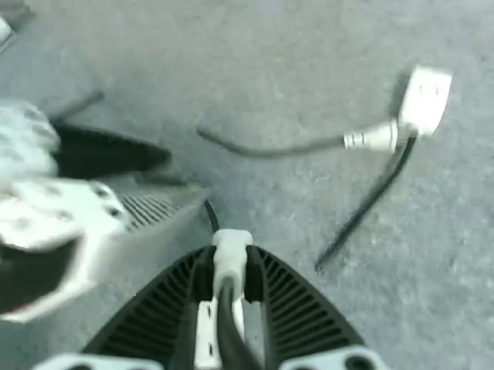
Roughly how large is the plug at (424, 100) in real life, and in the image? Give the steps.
True size ≈ 5.2 cm
Opposite edges: (416, 131), (434, 69)
Size in the image = sqrt((434 - 416)^2 + (131 - 69)^2) = 65 px
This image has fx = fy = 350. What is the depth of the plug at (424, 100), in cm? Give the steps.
Depth = focal length * true size / size in the image = 350 * 5.2 / 65 = 28.0 cm
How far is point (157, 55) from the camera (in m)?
0.337
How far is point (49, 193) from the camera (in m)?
0.121
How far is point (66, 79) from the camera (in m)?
0.338
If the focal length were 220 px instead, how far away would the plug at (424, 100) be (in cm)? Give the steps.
Depth = focal length * true size / size in the image = 220 * 5.2 / 65 = 17.6 cm
